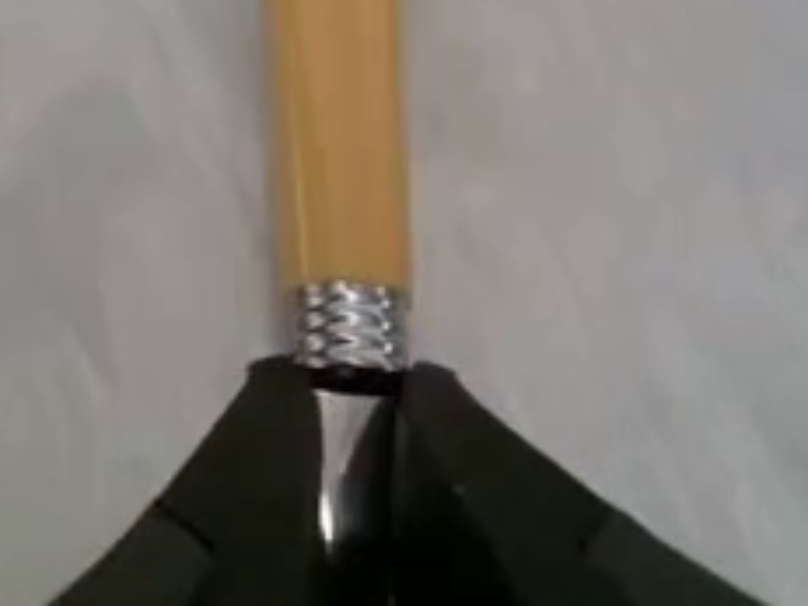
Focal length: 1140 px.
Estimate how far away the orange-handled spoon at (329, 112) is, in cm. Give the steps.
Physical size ≈ 1.3 cm
Edges: (273, 116), (402, 109)
Size in pixels = √((402 - 273)² + (116 - 109)²) = 129 px
Distance = focal length · physical size / size in pixels = 1140 · 1.3 / 129 = 11.5 cm
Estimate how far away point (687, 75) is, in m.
0.12
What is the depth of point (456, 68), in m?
0.12
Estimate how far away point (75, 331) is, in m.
0.10
